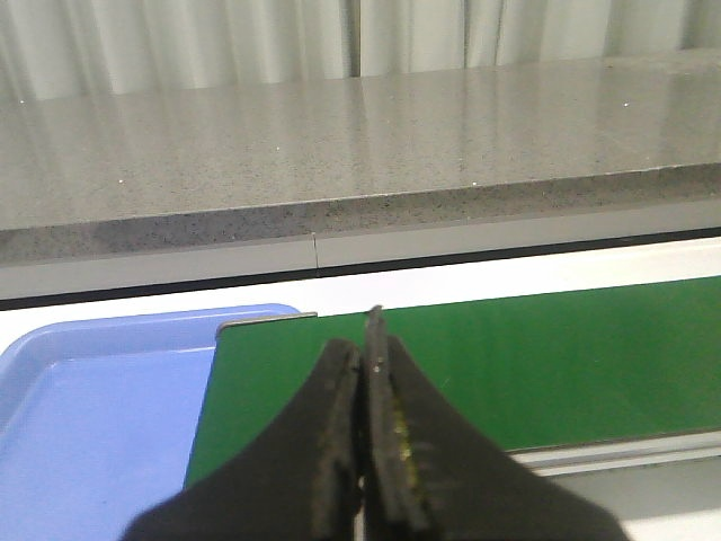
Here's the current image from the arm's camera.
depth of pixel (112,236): 22.5 inches
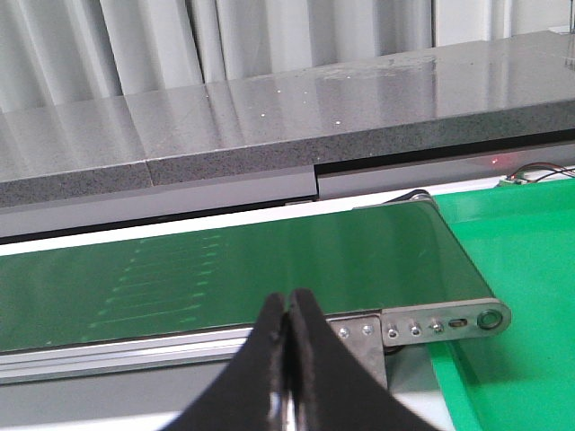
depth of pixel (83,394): 14.3 inches
